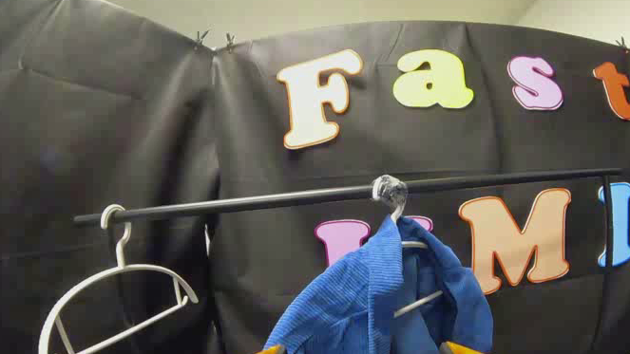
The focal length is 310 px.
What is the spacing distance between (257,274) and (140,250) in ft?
1.090

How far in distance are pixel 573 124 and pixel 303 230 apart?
0.873 m

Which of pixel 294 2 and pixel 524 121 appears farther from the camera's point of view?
pixel 294 2

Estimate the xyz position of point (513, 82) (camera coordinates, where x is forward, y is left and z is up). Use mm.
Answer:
(728, -572, 347)

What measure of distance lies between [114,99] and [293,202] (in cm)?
58.2

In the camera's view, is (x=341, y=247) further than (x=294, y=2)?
No

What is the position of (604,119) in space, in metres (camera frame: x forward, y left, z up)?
(0.613, -0.887, 0.254)

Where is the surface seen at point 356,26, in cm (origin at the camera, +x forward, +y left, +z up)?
(90.3, -11.8, 58.2)

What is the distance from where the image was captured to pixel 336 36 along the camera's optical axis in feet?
2.980

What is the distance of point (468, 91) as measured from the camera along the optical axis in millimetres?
742

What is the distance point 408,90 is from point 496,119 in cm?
26.3

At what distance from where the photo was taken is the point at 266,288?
766mm

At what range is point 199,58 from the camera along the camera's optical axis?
0.910 meters

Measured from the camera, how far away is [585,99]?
2.130ft

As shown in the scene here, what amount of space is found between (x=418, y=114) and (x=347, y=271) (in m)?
0.649

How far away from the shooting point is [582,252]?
1.824 feet

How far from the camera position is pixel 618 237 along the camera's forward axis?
0.495 metres

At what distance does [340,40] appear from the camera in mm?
899

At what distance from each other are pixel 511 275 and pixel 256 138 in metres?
0.826

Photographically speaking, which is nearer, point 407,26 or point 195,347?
point 195,347

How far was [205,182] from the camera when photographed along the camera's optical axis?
2.659ft
